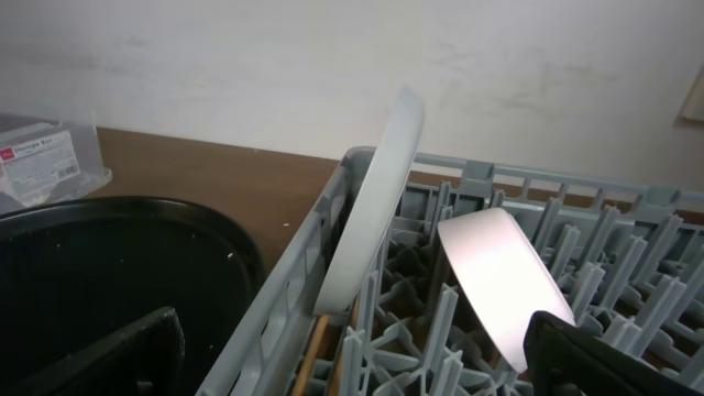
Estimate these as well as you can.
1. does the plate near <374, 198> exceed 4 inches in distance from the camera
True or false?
True.
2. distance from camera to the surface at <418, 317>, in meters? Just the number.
0.31
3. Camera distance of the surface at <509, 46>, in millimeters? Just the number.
517
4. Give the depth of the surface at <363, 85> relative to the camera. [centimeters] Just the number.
58
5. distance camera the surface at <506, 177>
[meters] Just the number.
0.42
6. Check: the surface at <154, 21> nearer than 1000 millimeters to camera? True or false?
True.
